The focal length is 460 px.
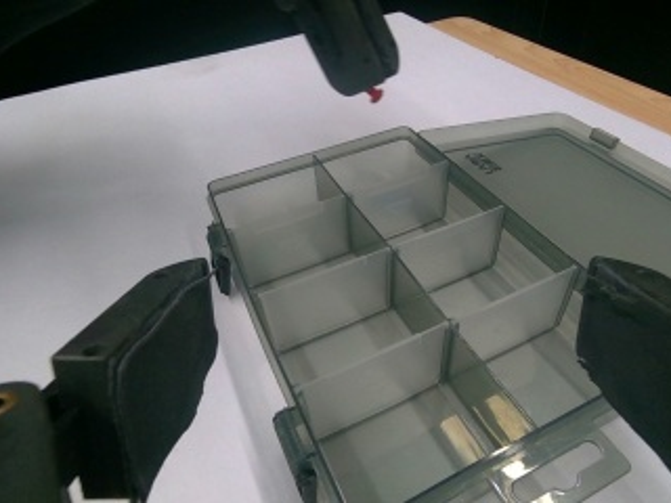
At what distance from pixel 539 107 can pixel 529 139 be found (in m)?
0.075

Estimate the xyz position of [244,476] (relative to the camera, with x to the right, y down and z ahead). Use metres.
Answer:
(-0.035, 0.088, 0.180)

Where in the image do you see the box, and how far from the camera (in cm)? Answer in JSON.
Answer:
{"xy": [384, 304], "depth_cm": 22.8}

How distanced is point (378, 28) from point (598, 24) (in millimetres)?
1468

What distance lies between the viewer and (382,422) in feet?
0.619

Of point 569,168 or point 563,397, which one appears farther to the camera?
point 569,168

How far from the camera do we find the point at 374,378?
0.171 m

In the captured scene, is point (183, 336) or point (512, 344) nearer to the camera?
point (183, 336)

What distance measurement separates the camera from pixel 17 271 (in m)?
0.283

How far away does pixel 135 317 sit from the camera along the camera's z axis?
7.2cm

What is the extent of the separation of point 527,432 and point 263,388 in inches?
4.47

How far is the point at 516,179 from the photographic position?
287 mm

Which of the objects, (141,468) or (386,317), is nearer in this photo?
(141,468)

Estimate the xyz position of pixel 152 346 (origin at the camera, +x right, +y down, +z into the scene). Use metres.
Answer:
(-0.028, 0.014, 0.070)

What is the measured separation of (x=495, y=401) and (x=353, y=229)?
0.119m

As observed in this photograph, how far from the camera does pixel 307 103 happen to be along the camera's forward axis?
42.1cm

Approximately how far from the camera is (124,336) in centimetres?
6.7

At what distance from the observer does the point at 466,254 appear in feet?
0.761
